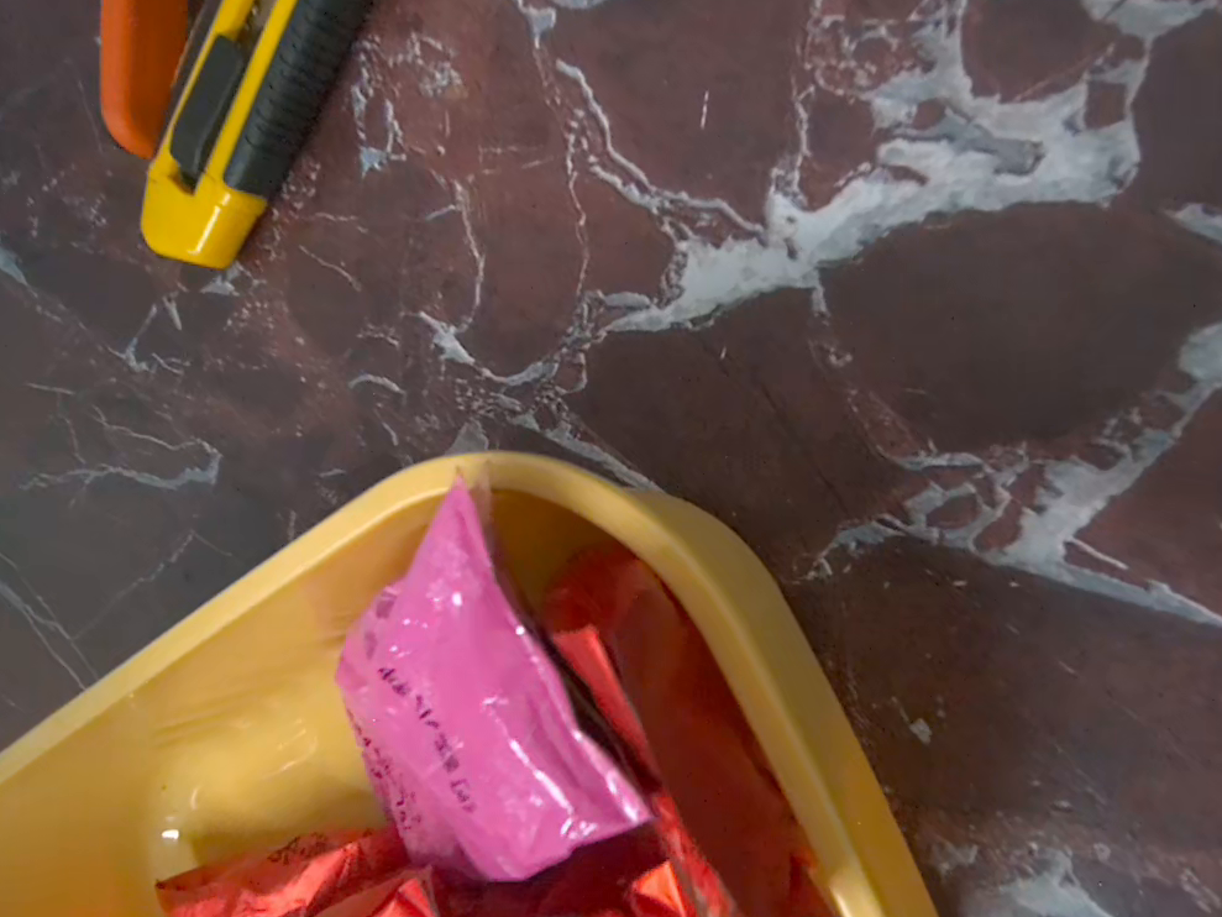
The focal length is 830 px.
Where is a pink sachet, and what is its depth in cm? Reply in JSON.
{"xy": [499, 786], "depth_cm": 12.9}
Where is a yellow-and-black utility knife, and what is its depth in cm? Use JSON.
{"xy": [269, 45], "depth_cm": 20.5}
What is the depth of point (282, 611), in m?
0.17
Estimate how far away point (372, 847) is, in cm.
20.5
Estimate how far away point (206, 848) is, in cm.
25.3
